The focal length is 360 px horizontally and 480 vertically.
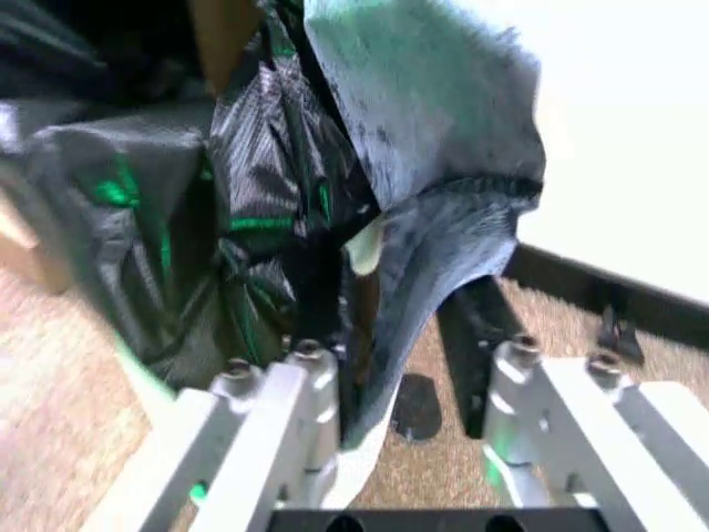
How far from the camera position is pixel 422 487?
1.064ft

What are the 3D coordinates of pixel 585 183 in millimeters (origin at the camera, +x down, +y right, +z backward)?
(-73, 276, -420)

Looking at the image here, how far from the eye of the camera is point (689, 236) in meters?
0.40

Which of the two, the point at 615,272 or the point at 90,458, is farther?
the point at 615,272

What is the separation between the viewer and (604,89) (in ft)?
1.23

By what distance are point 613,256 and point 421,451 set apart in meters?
0.31

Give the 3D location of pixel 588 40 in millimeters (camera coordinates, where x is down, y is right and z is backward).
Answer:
(-172, 242, -362)

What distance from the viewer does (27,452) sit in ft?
1.01

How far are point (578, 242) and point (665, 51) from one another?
0.560 ft

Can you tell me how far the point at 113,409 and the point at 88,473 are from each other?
0.05 m

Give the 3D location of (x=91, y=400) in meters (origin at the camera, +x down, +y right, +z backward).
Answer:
(0.097, -0.249, -0.342)

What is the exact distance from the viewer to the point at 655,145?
0.38 metres

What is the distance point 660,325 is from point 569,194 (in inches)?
7.11

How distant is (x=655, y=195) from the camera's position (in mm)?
399

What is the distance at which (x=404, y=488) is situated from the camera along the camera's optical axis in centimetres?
32.2

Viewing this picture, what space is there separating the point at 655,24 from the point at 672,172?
0.12 meters

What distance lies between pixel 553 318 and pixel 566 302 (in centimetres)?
3.6

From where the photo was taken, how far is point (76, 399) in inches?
13.41

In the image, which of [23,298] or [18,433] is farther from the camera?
[23,298]

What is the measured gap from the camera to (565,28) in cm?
36.4

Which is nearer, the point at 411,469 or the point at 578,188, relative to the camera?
the point at 411,469
